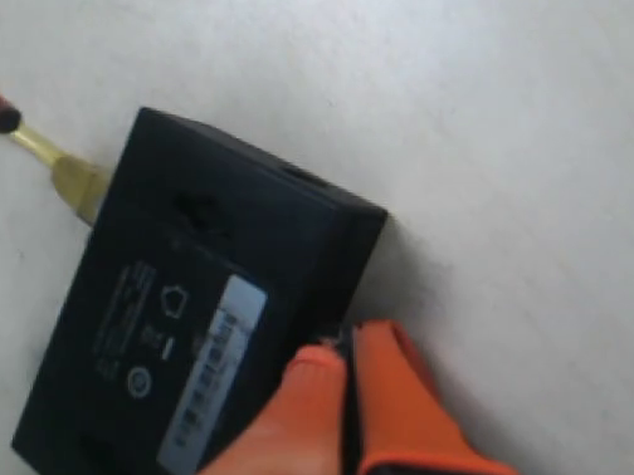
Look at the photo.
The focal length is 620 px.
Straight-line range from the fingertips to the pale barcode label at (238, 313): three centimetres.
